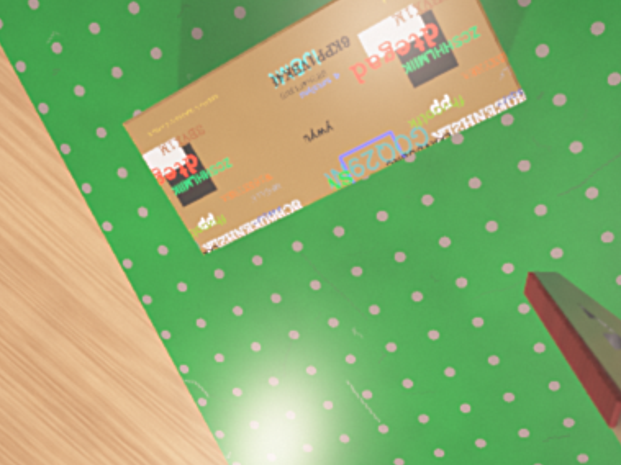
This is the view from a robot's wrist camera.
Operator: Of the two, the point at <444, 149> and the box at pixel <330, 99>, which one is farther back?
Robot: The point at <444, 149>
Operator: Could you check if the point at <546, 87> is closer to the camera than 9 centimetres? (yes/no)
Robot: No
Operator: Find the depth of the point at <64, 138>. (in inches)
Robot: 8.4 inches
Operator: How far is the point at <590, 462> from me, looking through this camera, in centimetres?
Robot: 23.4 centimetres
